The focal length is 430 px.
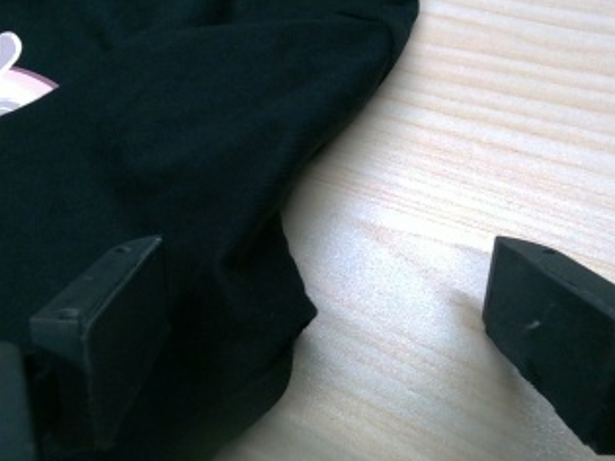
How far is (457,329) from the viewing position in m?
0.11

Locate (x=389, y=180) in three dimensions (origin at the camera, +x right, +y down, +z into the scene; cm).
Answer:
(2.5, -1.5, 12.9)

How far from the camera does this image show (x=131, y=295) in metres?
0.07

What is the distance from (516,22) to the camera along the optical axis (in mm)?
164

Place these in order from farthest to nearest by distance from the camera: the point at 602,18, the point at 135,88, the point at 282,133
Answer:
the point at 602,18 > the point at 135,88 > the point at 282,133

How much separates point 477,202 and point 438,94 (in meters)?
0.04

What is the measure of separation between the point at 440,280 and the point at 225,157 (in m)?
0.07

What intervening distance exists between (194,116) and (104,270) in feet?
0.21

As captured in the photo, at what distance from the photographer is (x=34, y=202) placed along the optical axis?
10.7 centimetres

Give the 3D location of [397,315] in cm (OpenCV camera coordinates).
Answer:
(2.3, 2.2, 11.0)

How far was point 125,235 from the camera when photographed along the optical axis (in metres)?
0.10

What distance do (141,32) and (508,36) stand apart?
0.450 feet

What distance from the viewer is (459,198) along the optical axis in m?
0.12

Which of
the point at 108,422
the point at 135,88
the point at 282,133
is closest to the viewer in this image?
the point at 108,422

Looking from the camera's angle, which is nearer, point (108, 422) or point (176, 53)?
point (108, 422)

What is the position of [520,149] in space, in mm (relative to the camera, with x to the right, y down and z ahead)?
(65, -25, 133)

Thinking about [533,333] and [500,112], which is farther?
[500,112]

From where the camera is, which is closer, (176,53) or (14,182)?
(14,182)

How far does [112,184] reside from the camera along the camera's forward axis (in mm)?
110

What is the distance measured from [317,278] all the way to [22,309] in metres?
0.07

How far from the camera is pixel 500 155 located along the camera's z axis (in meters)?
0.13

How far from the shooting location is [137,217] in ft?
0.33

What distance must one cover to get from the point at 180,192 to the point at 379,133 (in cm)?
6.9
